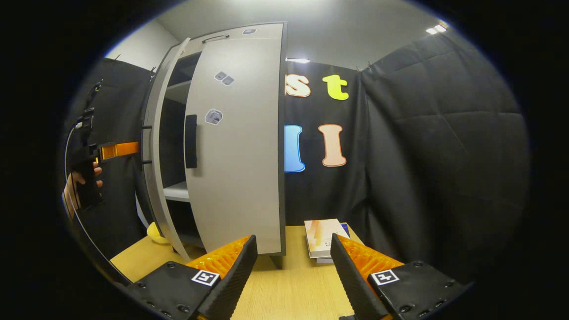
### Kindly provide the distance between the surface at (202,157) and the surface at (236,224). Measure in mm. Leave out the unit.
238

### Measured from the camera, is the surface at (206,144) farther than the surface at (414,203)?
No

### Compare the surface at (268,232) with the surface at (334,192): which one is closer to the camera?
surface at (268,232)

### Give me the range from the camera to the surface at (251,193). Measure in mm. Leave out the unit.
409

### quick q: the surface at (236,224) under 200 mm from the cam?
No

